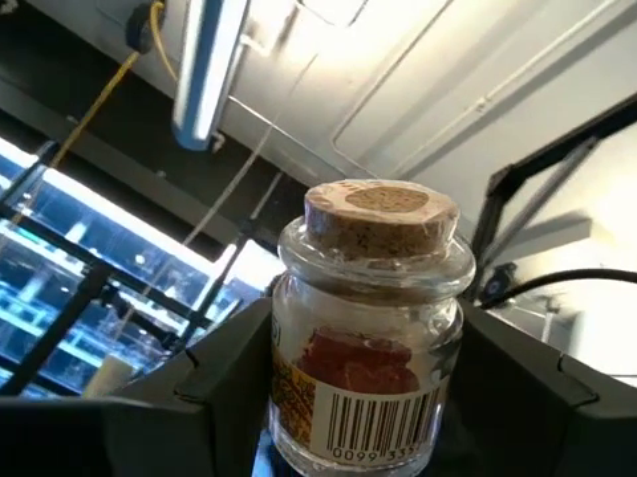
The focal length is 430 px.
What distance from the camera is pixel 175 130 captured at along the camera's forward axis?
7.187 ft

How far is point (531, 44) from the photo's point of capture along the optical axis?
1875mm

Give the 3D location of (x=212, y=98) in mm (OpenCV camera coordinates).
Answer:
(-464, -614, 1885)

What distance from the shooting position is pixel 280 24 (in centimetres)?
233.9

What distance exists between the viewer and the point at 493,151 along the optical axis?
2.470 meters

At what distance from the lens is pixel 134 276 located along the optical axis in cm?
312.9

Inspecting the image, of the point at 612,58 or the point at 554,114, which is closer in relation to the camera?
the point at 612,58

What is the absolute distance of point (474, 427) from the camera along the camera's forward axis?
0.278ft

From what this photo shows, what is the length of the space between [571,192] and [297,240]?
9.492ft

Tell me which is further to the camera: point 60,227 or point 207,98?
point 60,227

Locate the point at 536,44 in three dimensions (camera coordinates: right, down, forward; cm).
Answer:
(95.1, -84.7, 186.7)

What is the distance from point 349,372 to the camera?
79mm

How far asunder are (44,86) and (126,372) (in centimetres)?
237.6

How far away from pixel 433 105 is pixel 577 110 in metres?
0.700

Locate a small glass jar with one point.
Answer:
[369, 330]

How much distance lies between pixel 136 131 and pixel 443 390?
11.010 ft

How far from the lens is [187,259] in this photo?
125.07 inches

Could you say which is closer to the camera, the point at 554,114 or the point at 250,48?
the point at 554,114
